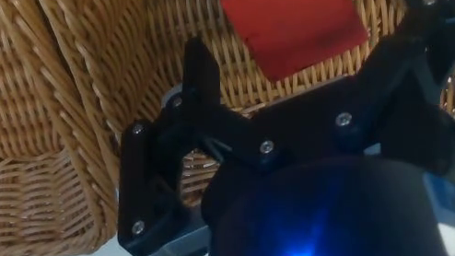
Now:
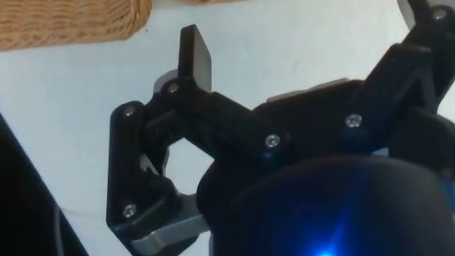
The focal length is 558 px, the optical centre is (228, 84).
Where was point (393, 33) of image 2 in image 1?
hidden
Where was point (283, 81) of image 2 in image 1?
hidden
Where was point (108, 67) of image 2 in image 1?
hidden
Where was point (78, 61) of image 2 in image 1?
hidden
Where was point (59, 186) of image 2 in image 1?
out of view
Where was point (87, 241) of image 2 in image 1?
out of view
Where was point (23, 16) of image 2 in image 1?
out of view
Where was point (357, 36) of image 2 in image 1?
hidden
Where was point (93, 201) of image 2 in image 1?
out of view
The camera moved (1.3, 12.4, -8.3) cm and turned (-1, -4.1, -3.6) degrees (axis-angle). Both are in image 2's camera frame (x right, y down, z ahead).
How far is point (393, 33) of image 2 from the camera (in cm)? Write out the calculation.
In image 1: hidden, so can't triangulate
Estimated depth ≈ 47.4 cm
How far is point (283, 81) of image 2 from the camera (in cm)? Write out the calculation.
In image 1: hidden, so can't triangulate
Estimated depth ≈ 51.7 cm
